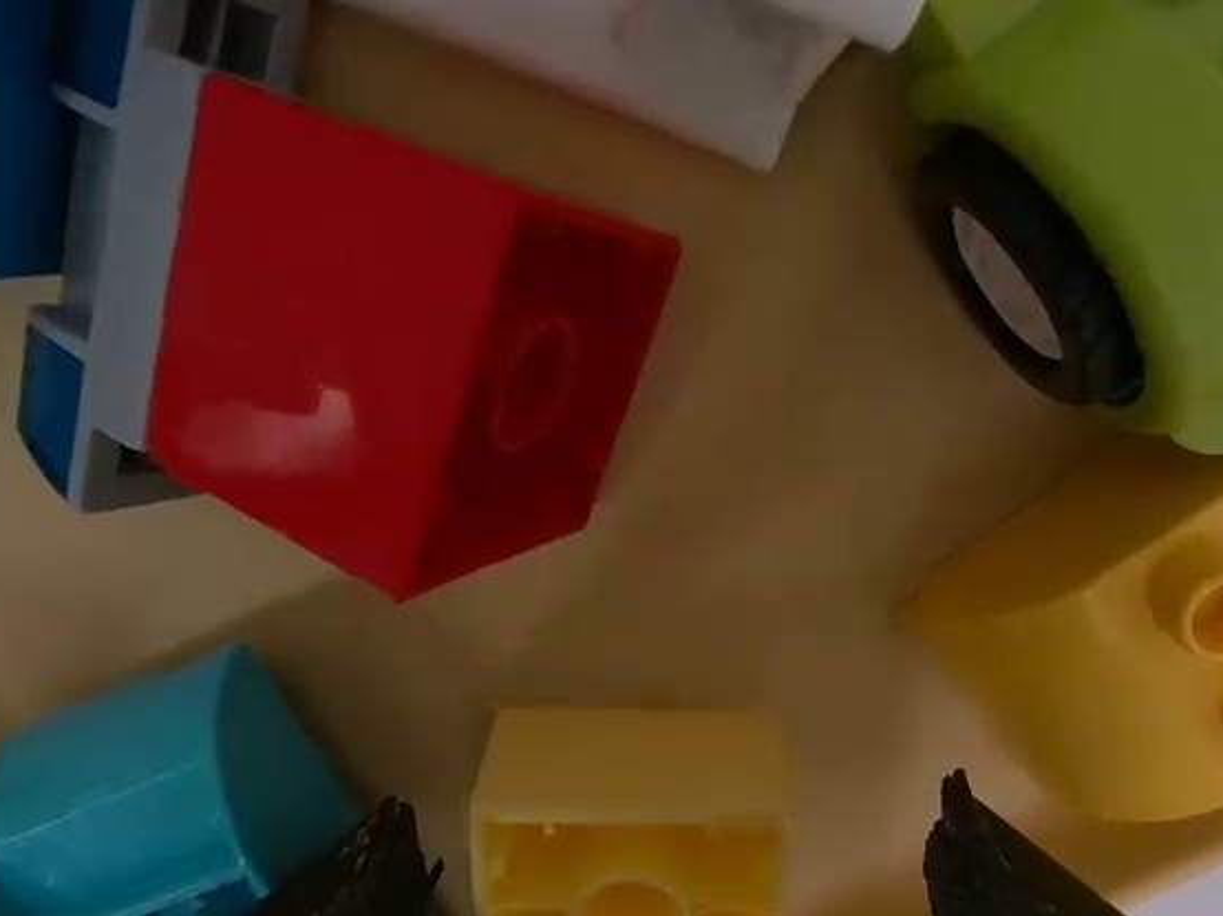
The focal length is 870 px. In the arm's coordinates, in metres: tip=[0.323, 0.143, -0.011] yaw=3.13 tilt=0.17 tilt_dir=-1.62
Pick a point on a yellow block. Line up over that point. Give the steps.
Yellow block: at (630, 881)
Spot straight below the gripper: (663, 850)
Offset right in the image ≈ -0.004 m
Offset up in the image ≈ 0.000 m
Image right, in the arm's axes = (cos(yaw), sin(yaw)) = (cos(3.13), sin(3.13)) = (-1.000, 0.012)
Image up, in the arm's axes = (-sin(yaw), cos(yaw)) = (-0.012, -1.000)
Move = offset right * image right + offset up * image up = -0.004 * (-1.000, 0.012) + 0.000 * (-0.012, -1.000) = (0.004, 0.000) m
Target = tip + move = (0.323, 0.143) + (0.004, 0.000) = (0.327, 0.143) m
Distance to move = sqrt(0.004^2 + 0.000^2) = 0.004 m
Already lined up (within 0.02 m)? 0.004 < 0.02, so yes
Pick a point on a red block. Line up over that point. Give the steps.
Red block: at (352, 354)
Spot straight below the gripper: (663, 850)
Offset right in the image ≈ -0.025 m
Offset up in the image ≈ 0.055 m
Image right, in the arm's axes = (cos(yaw), sin(yaw)) = (cos(3.13), sin(3.13)) = (-1.000, 0.012)
Image up, in the arm's axes = (-sin(yaw), cos(yaw)) = (-0.012, -1.000)
Move = offset right * image right + offset up * image up = -0.025 * (-1.000, 0.012) + 0.055 * (-0.012, -1.000) = (0.024, -0.055) m
Target = tip + move = (0.323, 0.143) + (0.024, -0.055) = (0.347, 0.088) m
Distance to move = sqrt(0.024^2 + (-0.055)^2) = 0.060 m
Already lined up (within 0.02 m)? 0.060 >= 0.02, so no
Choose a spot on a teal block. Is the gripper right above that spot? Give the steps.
Teal block: at (157, 819)
Spot straight below the gripper: (663, 850)
Offset right in the image ≈ -0.052 m
Offset up in the image ≈ 0.008 m
Image right, in the arm's axes = (cos(yaw), sin(yaw)) = (cos(3.13), sin(3.13)) = (-1.000, 0.012)
Image up, in the arm's axes = (-sin(yaw), cos(yaw)) = (-0.012, -1.000)
Move = offset right * image right + offset up * image up = -0.052 * (-1.000, 0.012) + 0.008 * (-0.012, -1.000) = (0.052, -0.009) m
Target = tip + move = (0.323, 0.143) + (0.052, -0.009) = (0.375, 0.134) m
Distance to move = sqrt(0.052^2 + (-0.009)^2) = 0.053 m
Lined up (within 0.02 m)? 0.053 >= 0.02, so no
